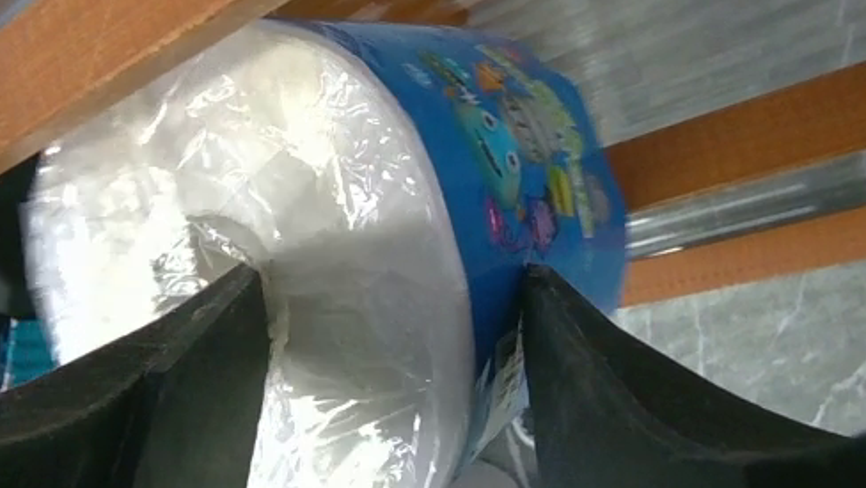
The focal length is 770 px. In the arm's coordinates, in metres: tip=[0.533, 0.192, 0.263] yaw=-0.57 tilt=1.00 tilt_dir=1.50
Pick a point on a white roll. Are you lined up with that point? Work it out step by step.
White roll: pixel (252, 164)
Going straight down, the gripper lands at: (396, 274)
Error right in the picture: about -0.013 m
Error up in the picture: about 0.022 m
Picture right, in the arm's axes = (cos(yaw), sin(yaw)) = (cos(-0.57), sin(-0.57)) = (0.842, -0.540)
Picture up, in the arm's axes = (-sin(yaw), cos(yaw)) = (0.540, 0.842)
Move = error right * picture right + error up * picture up = -0.013 * (0.842, -0.540) + 0.022 * (0.540, 0.842) = (0.001, 0.026) m
New position = tip + move = (0.533, 0.192) + (0.001, 0.026) = (0.534, 0.218) m
Length of the move = sqrt(0.001^2 + 0.026^2) = 0.026 m
Lined up (within 0.02 m)? 0.026 >= 0.02, so no
